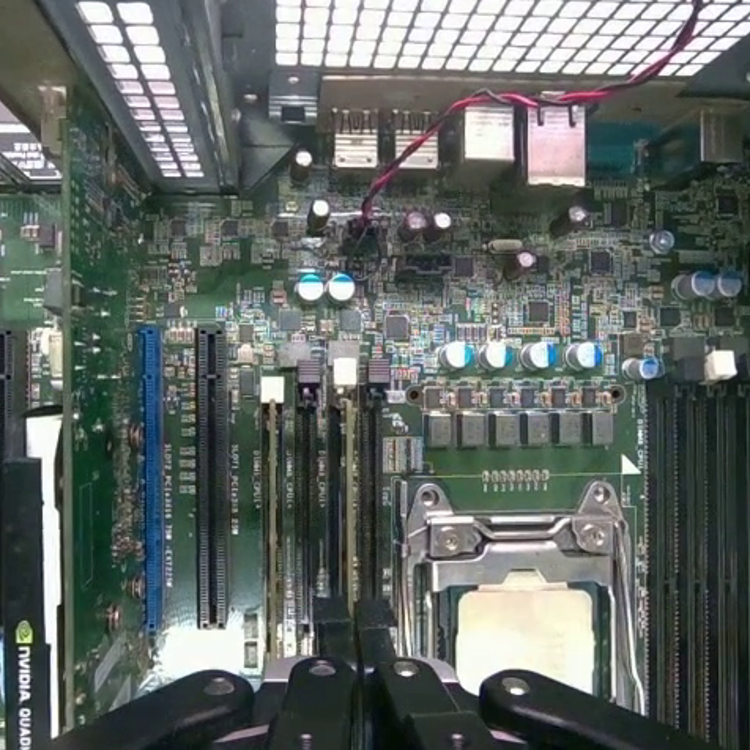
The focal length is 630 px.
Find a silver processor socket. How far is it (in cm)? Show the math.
Location: (527, 623)
Opposite edges: (397, 593), (632, 595)
Size in the image = √((632 − 397)² + (595 − 593)²) = 235 px
True size ≈ 7.4 cm
Depth = focal length × true size / size in the image = 630 × 7.4 / 235 = 19.8 cm
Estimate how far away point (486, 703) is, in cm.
9.5
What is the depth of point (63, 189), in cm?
12.4
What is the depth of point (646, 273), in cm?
20.3
